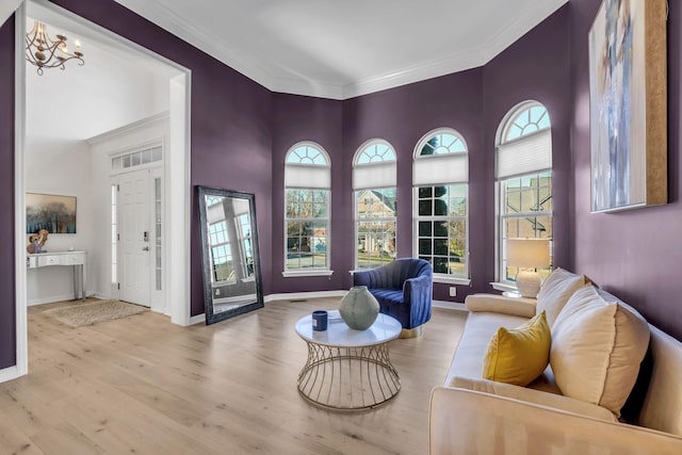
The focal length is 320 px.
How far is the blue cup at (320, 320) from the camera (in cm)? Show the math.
Edge pixels: (320, 310), (320, 331)
Physical size ≈ 15.7 cm
Size in the image = 331 - 310 = 21 px
Distance = focal length · physical size / size in the image = 320 · 15.7 / 21 = 239.2 cm
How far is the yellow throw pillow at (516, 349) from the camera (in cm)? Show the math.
Edge pixels: (526, 322), (526, 386)
Physical size ≈ 26.9 cm
Size in the image = 386 - 322 = 64 px
Distance = focal length · physical size / size in the image = 320 · 26.9 / 64 = 134.5 cm
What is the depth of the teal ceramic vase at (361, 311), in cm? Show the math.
Edge pixels: (359, 285), (359, 330)
Physical size ≈ 33.0 cm
Size in the image = 330 - 285 = 45 px
Distance = focal length · physical size / size in the image = 320 · 33.0 / 45 = 234.7 cm
